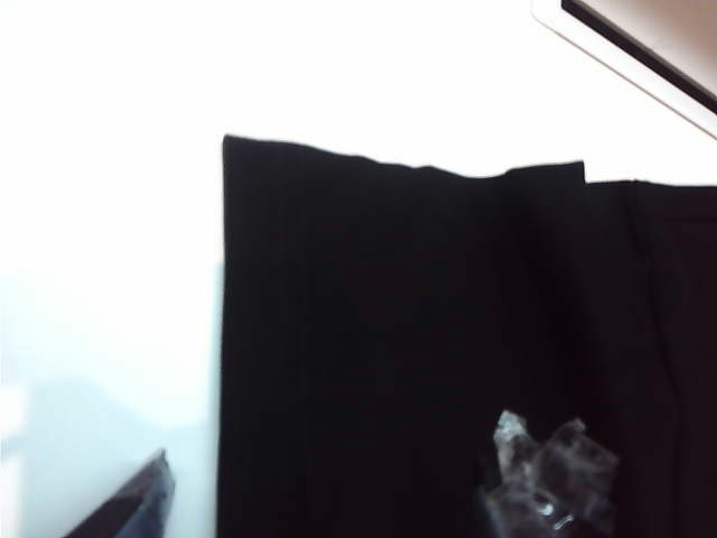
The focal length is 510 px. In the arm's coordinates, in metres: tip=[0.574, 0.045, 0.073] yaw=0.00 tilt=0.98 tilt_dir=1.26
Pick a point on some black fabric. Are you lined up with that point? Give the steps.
Black fabric: at (407, 303)
Going straight down, the gripper lands at: (276, 475)
Error right in the picture ≈ 0.034 m
Error up in the picture ≈ 0.048 m
Picture right, in the arm's axes = (cos(yaw), sin(yaw)) = (cos(0.00), sin(0.00)) = (1.000, 0.000)
Picture up, in the arm's axes = (-sin(yaw), cos(yaw)) = (0.000, 1.000)
Move = error right × picture right + error up × picture up = 0.034 × (1.000, 0.000) + 0.048 × (0.000, 1.000) = (0.034, 0.048) m
New position = tip + move = (0.574, 0.045) + (0.034, 0.048) = (0.608, 0.093) m
Length of the move = √(0.034² + 0.048²) = 0.059 m
Lined up (within 0.02 m)? 0.059 ≥ 0.02, so no
